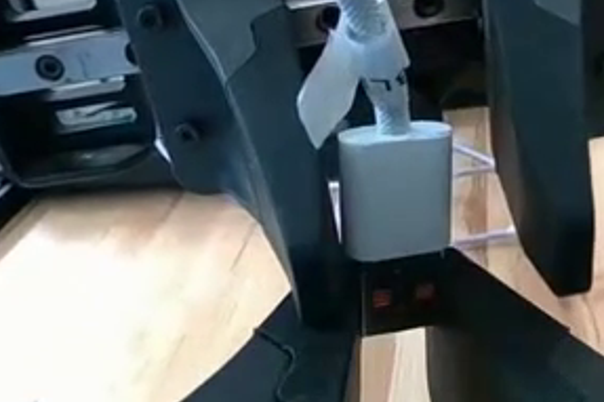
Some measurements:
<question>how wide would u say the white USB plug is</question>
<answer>1.4 centimetres</answer>
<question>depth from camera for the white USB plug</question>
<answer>8.7 centimetres</answer>
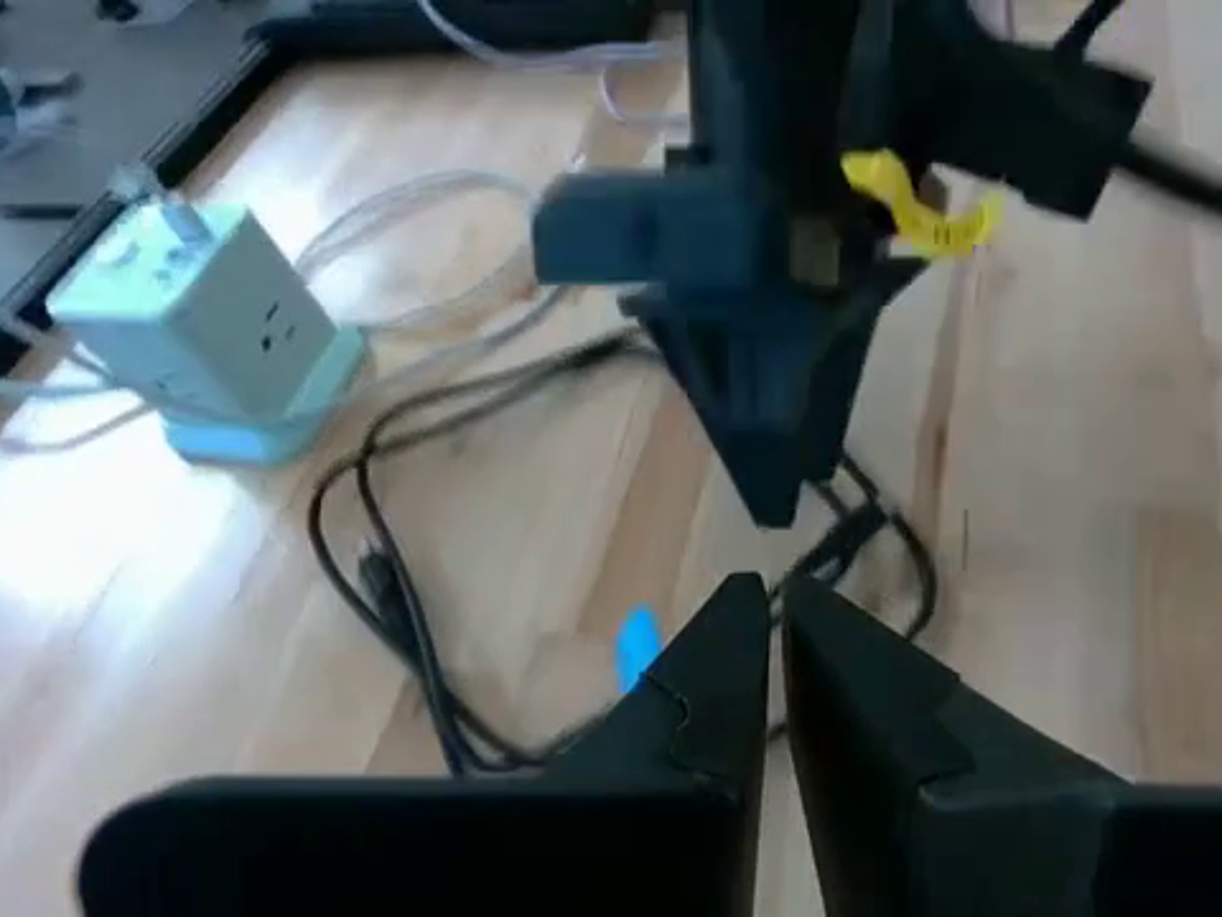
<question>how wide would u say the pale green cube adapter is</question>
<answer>11.5 centimetres</answer>
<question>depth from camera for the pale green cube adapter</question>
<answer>32.3 centimetres</answer>
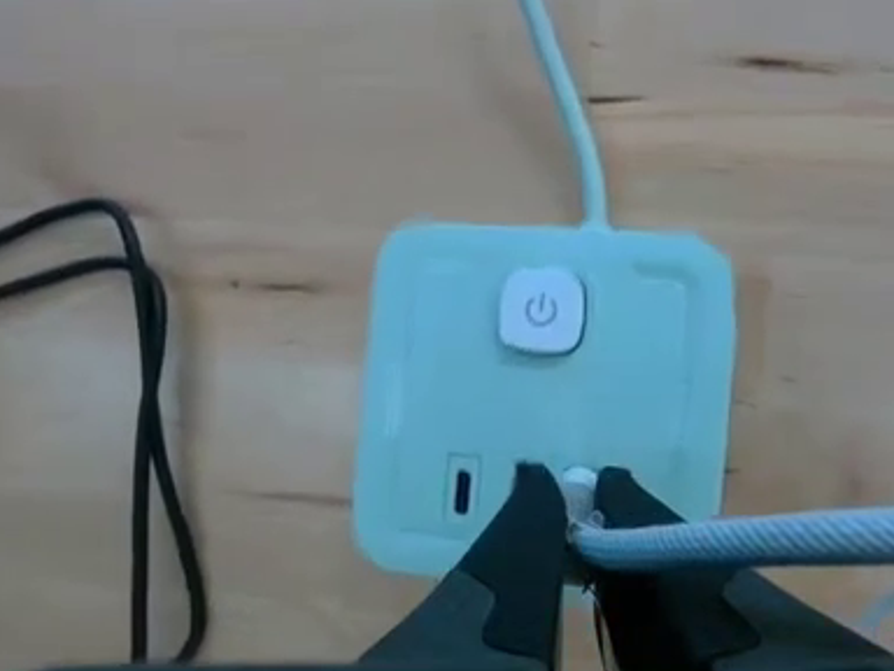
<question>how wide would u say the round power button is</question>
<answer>1.5 centimetres</answer>
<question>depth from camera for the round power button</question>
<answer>13.4 centimetres</answer>
